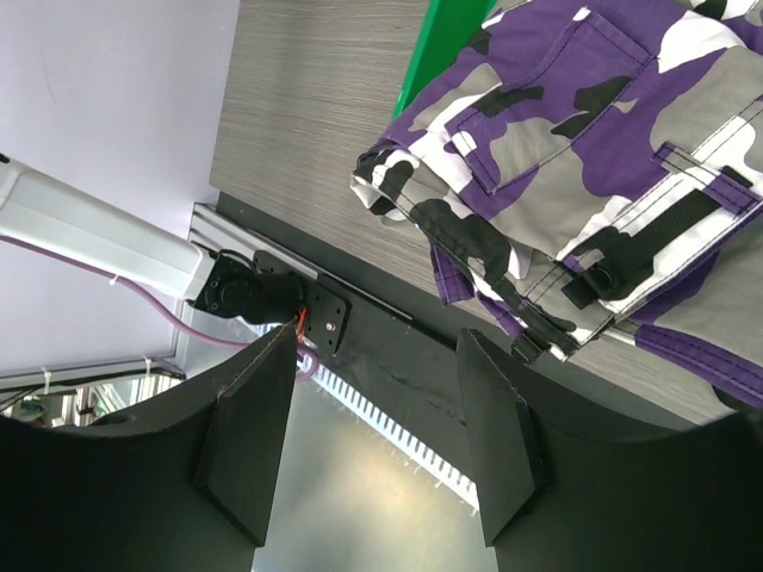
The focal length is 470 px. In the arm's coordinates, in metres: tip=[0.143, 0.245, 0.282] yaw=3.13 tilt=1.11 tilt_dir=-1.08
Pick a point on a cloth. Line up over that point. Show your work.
Cloth: at (584, 142)
Spot straight below the gripper: (567, 324)
Gap right in the picture ≈ -0.003 m
Gap up in the picture ≈ 0.113 m
Picture right, in the arm's axes = (cos(yaw), sin(yaw)) = (cos(3.13), sin(3.13)) = (-1.000, 0.012)
Picture up, in the arm's axes = (-sin(yaw), cos(yaw)) = (-0.012, -1.000)
Move = gap right × picture right + gap up × picture up = -0.003 × (-1.000, 0.012) + 0.113 × (-0.012, -1.000) = (0.002, -0.113) m
Target = tip + move = (0.143, 0.245) + (0.002, -0.113) = (0.145, 0.132) m
Length of the move = √(0.002² + (-0.113)²) = 0.113 m
Lined up already (within 0.02 m)? 0.113 ≥ 0.02, so no
